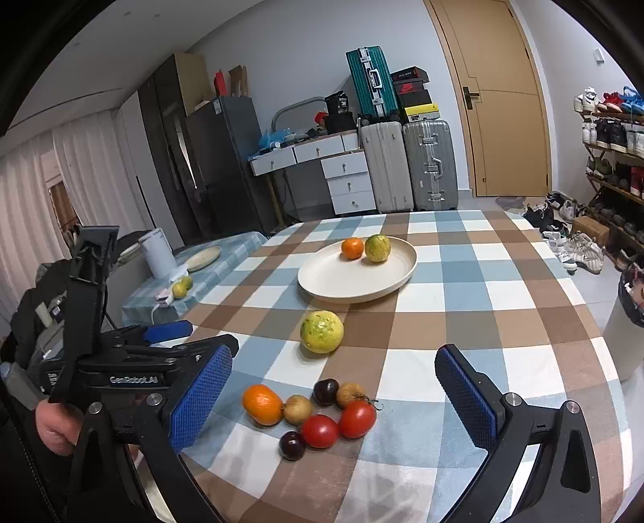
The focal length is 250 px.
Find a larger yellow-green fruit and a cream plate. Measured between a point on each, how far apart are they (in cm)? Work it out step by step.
Larger yellow-green fruit: pixel (322, 331), depth: about 26.0 cm
Cream plate: pixel (342, 288), depth: about 38.9 cm
Gap in the image plane: about 4.9 cm
Depth gap = 38.9 - 26.0 = 12.9 cm
Total distance = sqrt(gap in the image plane^2 + depth gap^2) = sqrt(4.9^2 + 12.9^2) = 13.8 cm
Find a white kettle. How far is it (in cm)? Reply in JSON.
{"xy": [157, 253], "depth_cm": 97.6}
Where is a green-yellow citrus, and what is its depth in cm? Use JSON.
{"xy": [377, 248], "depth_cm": 40.5}
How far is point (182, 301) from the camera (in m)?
0.718
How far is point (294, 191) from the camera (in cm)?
245.3
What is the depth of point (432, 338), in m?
0.261
